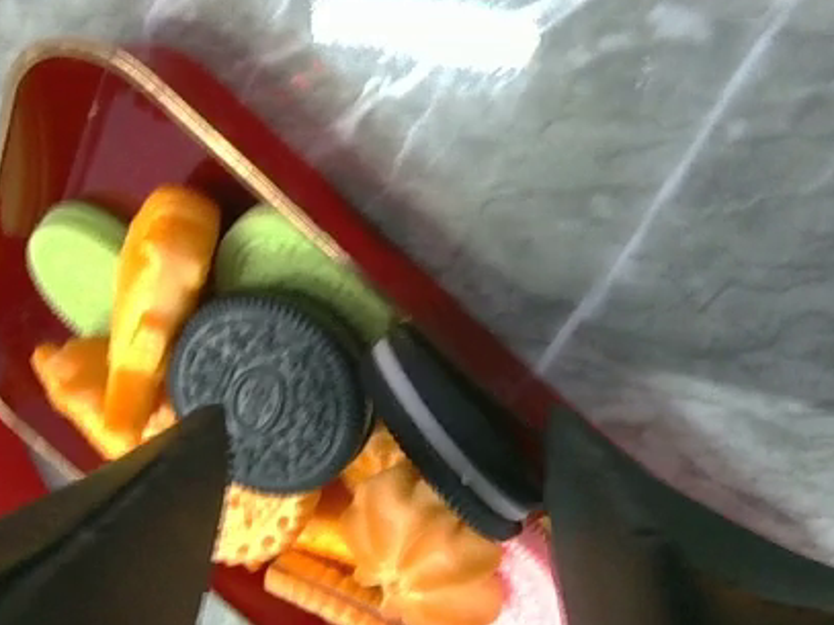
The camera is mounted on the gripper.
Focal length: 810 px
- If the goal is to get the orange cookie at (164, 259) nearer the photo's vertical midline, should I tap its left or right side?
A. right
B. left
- B.
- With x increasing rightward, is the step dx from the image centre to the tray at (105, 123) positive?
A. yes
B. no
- B.
